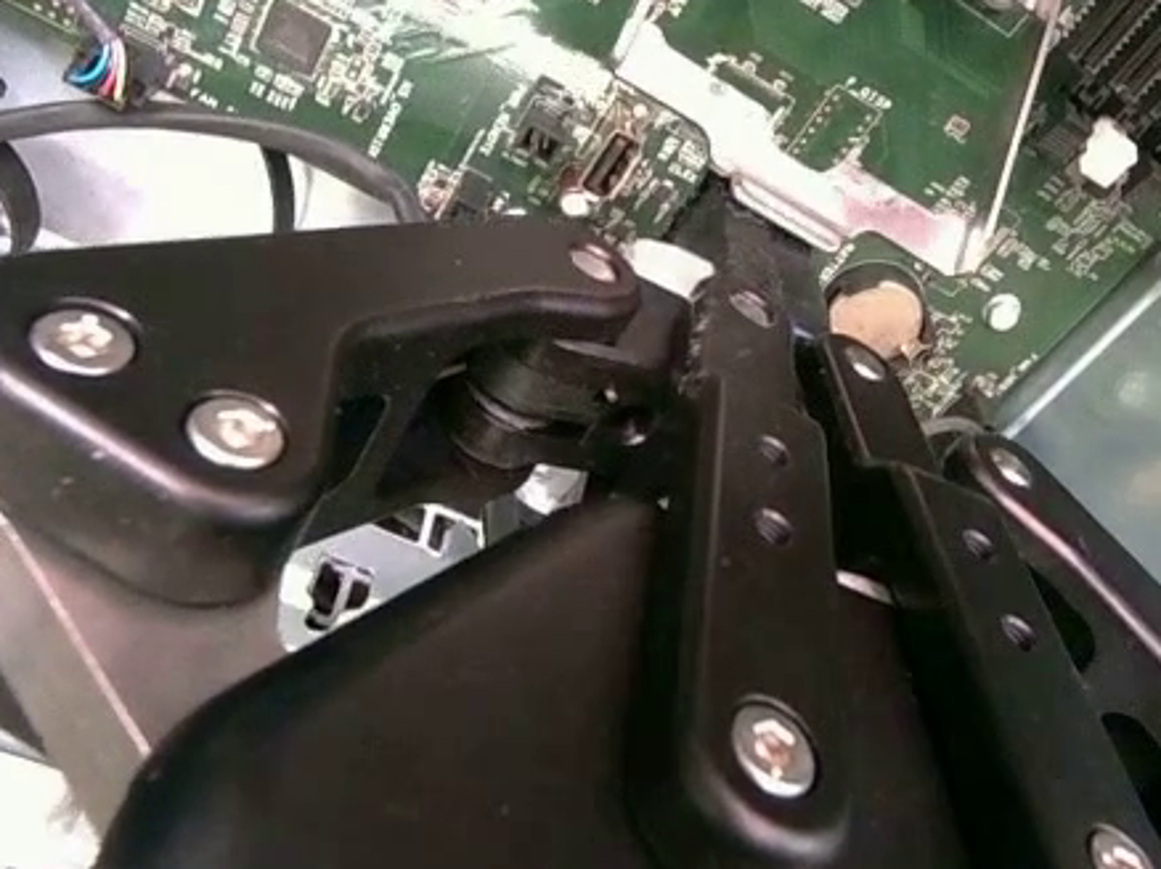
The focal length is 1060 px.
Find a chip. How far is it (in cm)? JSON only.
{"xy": [292, 41], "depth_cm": 18.6}
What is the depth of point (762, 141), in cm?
19.6
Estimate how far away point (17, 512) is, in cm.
6.7
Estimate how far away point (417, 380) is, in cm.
9.8
